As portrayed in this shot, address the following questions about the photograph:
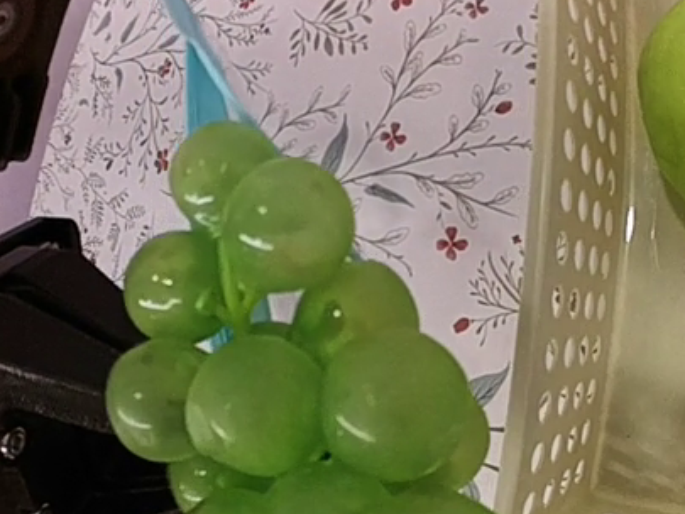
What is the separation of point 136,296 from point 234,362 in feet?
0.071

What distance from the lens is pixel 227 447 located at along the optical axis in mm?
71

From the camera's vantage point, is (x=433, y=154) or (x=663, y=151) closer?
(x=663, y=151)

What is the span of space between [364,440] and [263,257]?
1.07 inches

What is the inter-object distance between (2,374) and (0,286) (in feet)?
0.088

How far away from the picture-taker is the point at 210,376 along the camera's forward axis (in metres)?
0.073

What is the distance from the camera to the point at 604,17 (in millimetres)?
177

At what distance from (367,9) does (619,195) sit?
17.1 centimetres

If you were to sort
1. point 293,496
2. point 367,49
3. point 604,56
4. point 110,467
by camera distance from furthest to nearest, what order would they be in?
point 367,49
point 604,56
point 110,467
point 293,496

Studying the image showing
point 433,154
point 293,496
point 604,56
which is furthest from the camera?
point 433,154

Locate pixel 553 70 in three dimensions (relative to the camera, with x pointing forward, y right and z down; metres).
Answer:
(0.143, 0.056, -0.051)

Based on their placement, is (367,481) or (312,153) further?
(312,153)

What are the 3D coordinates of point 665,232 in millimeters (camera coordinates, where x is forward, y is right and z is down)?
(194, 121, -11)

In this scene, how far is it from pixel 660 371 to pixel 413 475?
0.163 m

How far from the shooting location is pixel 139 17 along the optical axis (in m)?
0.448

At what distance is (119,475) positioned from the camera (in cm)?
12.2

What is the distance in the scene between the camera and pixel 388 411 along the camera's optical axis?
2.65 inches

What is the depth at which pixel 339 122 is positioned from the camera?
0.297 meters

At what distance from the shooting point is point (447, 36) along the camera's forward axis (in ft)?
0.859

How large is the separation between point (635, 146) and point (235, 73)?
248mm

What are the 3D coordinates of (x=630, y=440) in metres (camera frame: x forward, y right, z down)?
(0.192, 0.109, 0.069)

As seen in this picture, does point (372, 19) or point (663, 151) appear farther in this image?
point (372, 19)

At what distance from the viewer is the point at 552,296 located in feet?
0.483
